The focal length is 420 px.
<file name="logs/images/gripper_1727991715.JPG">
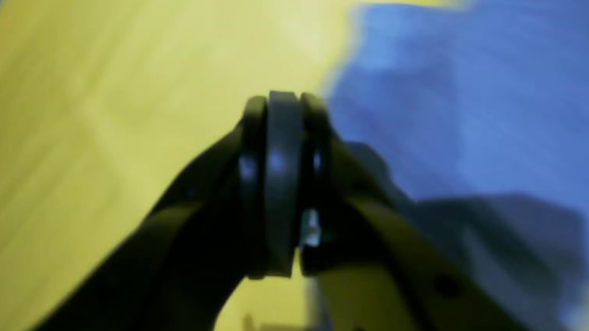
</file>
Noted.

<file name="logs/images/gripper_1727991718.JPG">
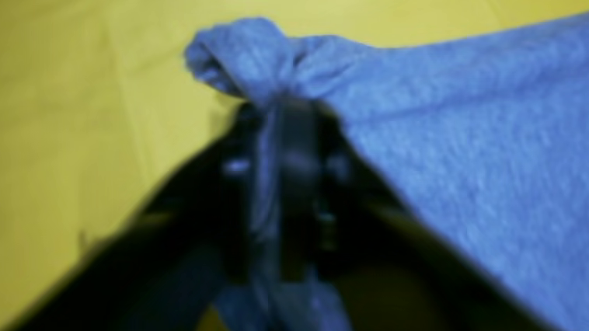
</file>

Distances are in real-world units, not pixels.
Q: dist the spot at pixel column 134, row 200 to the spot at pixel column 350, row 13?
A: 18 cm.
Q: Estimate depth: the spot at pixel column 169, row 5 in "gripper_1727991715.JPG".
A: 29 cm.
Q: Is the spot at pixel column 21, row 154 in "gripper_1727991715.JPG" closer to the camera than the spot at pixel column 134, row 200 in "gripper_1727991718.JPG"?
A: No.
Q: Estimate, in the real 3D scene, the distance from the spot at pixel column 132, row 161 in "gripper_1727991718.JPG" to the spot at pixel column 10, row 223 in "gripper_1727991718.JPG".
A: 9 cm.
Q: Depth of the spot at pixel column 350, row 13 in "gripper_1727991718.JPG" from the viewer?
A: 27 cm.
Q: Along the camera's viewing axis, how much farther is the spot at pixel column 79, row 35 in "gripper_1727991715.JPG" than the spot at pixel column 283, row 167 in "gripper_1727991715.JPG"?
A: 24 cm.
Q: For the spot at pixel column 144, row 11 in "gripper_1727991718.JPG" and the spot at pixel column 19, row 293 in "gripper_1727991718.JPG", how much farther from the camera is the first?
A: 5 cm.
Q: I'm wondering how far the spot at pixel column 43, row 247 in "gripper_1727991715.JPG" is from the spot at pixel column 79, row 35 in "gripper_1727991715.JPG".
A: 17 cm.
